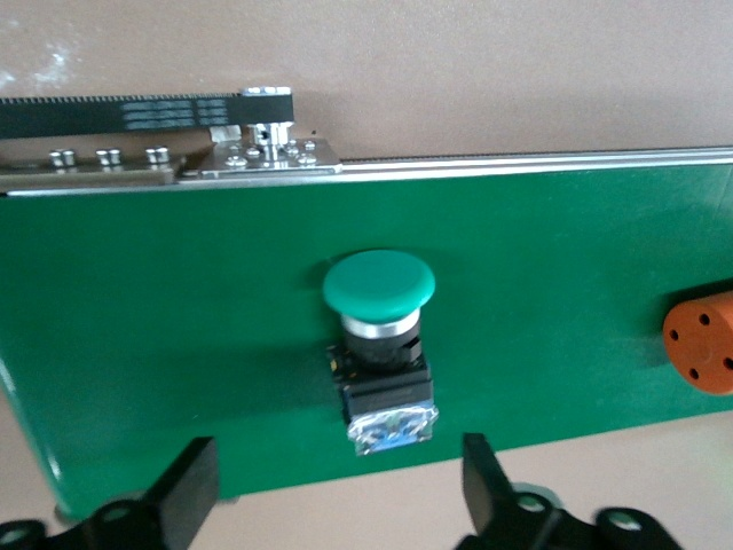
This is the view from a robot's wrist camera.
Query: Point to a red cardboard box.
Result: This image doesn't seem to have a red cardboard box in it.
Query: how far to strafe and how far to raise or lower to aim at the green button at <380, 332>
(in inches)
Result: Right by 0.6 in, then up by 1.7 in.
